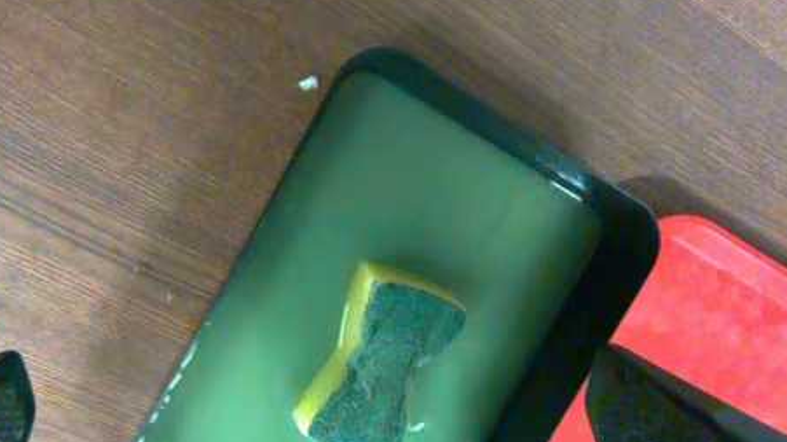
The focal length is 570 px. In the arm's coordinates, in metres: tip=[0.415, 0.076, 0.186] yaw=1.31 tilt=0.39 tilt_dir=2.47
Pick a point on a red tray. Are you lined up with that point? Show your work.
Red tray: pixel (733, 324)
Where the gripper would land: (249, 206)
Offset right in the image ≈ 0.294 m
Offset up in the image ≈ -0.078 m
Image right, in the arm's axes = (cos(yaw), sin(yaw)) = (cos(1.31), sin(1.31)) = (0.258, 0.966)
Image up, in the arm's axes = (-sin(yaw), cos(yaw)) = (-0.966, 0.258)
Move = offset right × image right + offset up × image up = 0.294 × (0.258, 0.966) + (-0.078) × (-0.966, 0.258) = (0.151, 0.264) m
Goal = tip + move = (0.415, 0.076) + (0.151, 0.264) = (0.566, 0.340) m
Length of the move = √(0.151² + 0.264²) = 0.304 m
Lined up (within 0.02 m)? 0.304 ≥ 0.02, so no
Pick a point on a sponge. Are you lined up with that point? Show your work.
Sponge: pixel (403, 315)
Where the gripper would land: (249, 206)
Offset right in the image ≈ 0.074 m
Offset up in the image ≈ -0.052 m
Image right, in the arm's axes = (cos(yaw), sin(yaw)) = (cos(1.31), sin(1.31)) = (0.258, 0.966)
Image up, in the arm's axes = (-sin(yaw), cos(yaw)) = (-0.966, 0.258)
Move = offset right × image right + offset up × image up = 0.074 × (0.258, 0.966) + (-0.052) × (-0.966, 0.258) = (0.069, 0.058) m
Goal = tip + move = (0.415, 0.076) + (0.069, 0.058) = (0.484, 0.134) m
Length of the move = √(0.069² + 0.058²) = 0.090 m
Lined up (within 0.02 m)? 0.090 ≥ 0.02, so no
